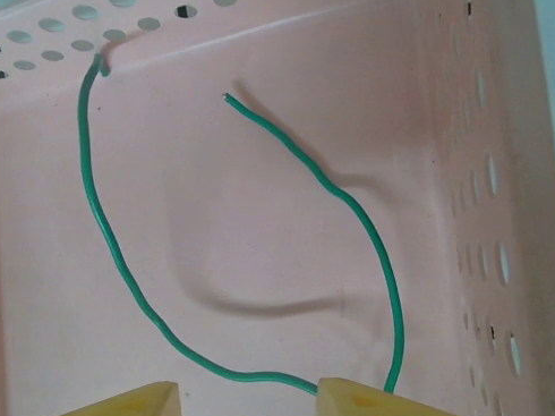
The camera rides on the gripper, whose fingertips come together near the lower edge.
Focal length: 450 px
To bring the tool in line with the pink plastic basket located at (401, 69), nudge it right.
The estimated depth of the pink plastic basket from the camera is 14 centimetres.
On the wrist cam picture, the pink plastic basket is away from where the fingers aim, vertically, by 6 centimetres up.
